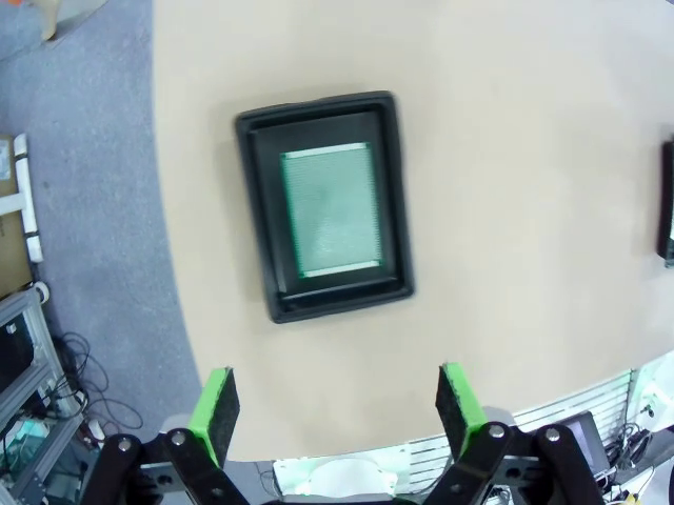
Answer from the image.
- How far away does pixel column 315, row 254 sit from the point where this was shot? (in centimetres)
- about 35.8 cm
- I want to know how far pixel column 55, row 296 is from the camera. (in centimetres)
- about 120.7 cm
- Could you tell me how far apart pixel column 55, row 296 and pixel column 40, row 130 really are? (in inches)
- about 25.4 in
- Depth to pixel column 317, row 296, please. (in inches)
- about 14.3 in
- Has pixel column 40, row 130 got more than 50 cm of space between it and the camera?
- yes
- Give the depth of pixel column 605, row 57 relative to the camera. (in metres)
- about 0.330 m
